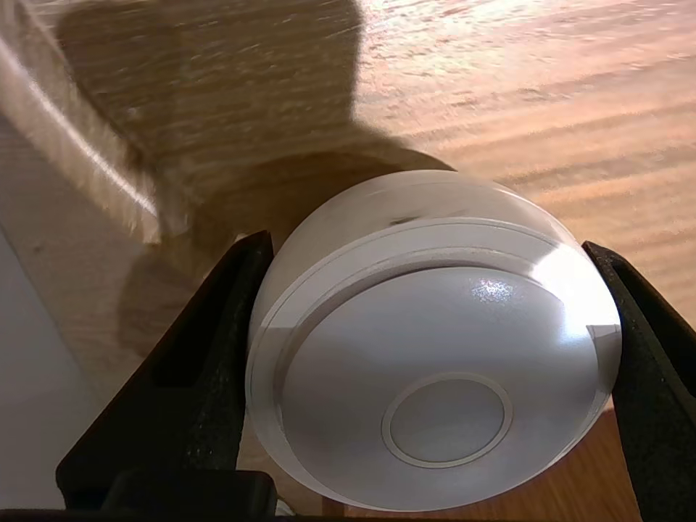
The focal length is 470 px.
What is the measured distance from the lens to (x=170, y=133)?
134 millimetres

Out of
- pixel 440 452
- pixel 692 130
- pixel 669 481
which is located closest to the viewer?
pixel 669 481

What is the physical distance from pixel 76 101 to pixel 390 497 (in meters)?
0.126

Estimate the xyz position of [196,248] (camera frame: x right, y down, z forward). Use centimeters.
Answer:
(-4.6, -0.4, 14.7)

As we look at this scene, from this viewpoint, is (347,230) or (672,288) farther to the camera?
(672,288)

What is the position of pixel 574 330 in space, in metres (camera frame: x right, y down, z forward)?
(0.043, 0.013, 0.086)

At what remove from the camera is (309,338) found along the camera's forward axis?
0.086 m

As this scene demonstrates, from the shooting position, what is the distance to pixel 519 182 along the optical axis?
141 mm

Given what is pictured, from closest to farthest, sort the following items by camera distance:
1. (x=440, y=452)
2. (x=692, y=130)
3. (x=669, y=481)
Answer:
(x=669, y=481)
(x=440, y=452)
(x=692, y=130)

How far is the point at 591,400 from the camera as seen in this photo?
9.3 centimetres

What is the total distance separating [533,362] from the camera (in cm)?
8.7

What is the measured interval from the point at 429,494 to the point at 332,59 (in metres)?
0.111

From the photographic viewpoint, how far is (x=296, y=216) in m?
0.145

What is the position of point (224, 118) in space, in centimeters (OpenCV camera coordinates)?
(-3.4, -3.9, 13.2)

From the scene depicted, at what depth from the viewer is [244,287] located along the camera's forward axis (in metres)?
0.101

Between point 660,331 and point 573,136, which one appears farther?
point 573,136

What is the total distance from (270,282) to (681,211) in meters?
0.137

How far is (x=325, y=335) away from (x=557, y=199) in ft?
0.318

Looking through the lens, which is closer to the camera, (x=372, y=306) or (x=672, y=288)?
(x=372, y=306)

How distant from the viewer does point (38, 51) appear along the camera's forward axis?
4.82 inches

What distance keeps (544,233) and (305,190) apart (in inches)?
3.06

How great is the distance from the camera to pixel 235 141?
135mm

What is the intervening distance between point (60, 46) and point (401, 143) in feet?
0.293
